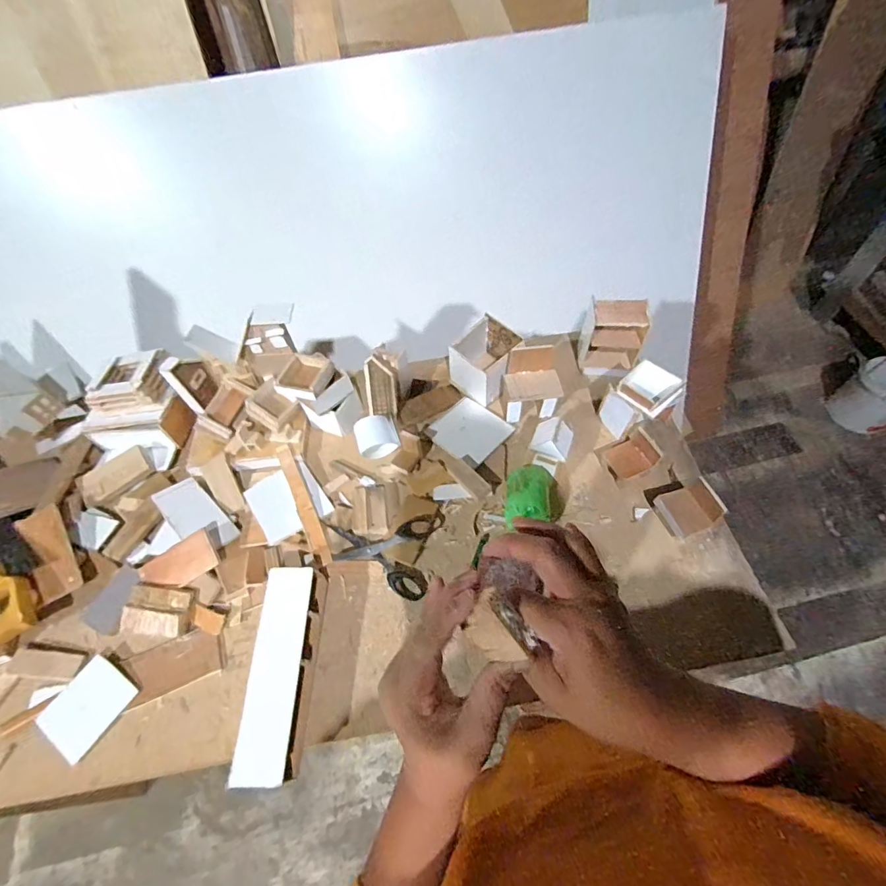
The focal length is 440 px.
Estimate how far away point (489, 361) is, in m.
0.65
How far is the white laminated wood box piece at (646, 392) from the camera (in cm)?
59.8
